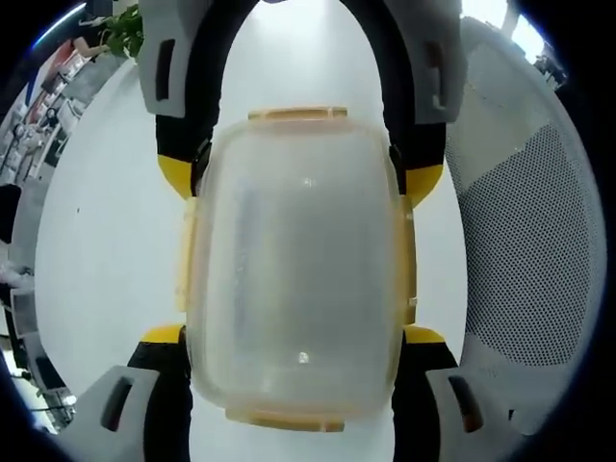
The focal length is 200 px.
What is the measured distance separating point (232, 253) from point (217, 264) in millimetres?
15

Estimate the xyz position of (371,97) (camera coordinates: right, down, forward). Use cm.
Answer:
(8.4, -16.7, 20.0)

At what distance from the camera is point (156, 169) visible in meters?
0.200

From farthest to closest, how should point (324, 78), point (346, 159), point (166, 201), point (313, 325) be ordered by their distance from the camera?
point (324, 78)
point (166, 201)
point (346, 159)
point (313, 325)

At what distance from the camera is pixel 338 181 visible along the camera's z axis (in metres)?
0.156

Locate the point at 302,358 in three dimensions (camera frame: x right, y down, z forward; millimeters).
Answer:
(0, 92, 130)

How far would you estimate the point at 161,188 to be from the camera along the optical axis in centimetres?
19.2

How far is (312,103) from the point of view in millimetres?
201

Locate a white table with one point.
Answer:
(106, 240)

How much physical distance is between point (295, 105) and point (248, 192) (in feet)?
0.421

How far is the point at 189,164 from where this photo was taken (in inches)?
3.53

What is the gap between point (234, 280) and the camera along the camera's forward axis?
0.145 metres

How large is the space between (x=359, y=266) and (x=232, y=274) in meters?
0.094

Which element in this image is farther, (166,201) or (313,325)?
(166,201)

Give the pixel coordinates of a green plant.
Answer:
[124, 32]

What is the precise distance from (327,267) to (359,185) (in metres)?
0.068

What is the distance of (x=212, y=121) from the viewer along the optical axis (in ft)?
0.259

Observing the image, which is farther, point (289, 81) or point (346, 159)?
point (289, 81)

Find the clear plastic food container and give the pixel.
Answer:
[296, 264]

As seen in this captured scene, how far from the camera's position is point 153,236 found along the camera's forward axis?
17.9cm
